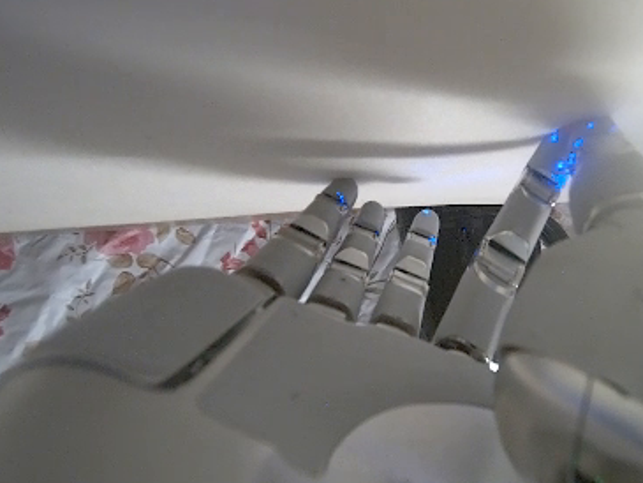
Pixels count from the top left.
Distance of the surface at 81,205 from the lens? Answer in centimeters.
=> 21.0 centimeters.
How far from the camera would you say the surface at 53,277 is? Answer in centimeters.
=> 49.0 centimeters.
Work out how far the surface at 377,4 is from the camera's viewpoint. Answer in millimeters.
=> 69 millimeters.
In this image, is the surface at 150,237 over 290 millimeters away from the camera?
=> Yes.
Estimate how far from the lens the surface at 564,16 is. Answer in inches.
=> 2.7 inches.
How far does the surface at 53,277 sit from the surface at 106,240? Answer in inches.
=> 2.2 inches.
